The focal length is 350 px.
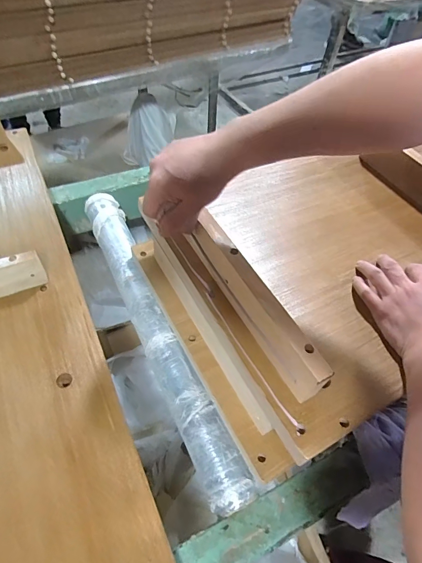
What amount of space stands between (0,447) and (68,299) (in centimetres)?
20.0

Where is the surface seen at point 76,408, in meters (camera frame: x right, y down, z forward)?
(-0.165, 0.155, 0.429)

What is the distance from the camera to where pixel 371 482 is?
434 millimetres

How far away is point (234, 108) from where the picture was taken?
7.740ft

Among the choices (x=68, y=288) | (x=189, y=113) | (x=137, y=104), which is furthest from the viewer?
(x=189, y=113)

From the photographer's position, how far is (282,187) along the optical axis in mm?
561

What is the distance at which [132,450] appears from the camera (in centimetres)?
40.8

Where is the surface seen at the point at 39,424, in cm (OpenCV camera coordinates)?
(-20.3, 16.9, 41.4)

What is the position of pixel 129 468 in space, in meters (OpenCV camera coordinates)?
(-0.092, 0.211, 0.396)

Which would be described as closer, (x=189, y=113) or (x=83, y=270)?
(x=83, y=270)

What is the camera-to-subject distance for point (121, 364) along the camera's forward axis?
3.047 ft

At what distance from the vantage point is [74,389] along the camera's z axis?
0.44m

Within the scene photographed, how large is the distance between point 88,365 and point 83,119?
2111 millimetres

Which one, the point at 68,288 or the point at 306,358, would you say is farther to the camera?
the point at 68,288

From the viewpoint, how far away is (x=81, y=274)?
143.1cm

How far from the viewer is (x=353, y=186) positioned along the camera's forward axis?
1.910 feet

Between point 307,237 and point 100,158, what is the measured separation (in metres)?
1.48

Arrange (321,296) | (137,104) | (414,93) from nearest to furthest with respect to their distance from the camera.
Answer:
(414,93) → (321,296) → (137,104)

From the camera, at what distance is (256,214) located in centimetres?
52.1

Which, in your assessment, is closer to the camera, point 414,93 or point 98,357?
point 414,93

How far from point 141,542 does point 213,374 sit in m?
0.19

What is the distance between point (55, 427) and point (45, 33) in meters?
0.93

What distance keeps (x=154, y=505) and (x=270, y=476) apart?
133 millimetres
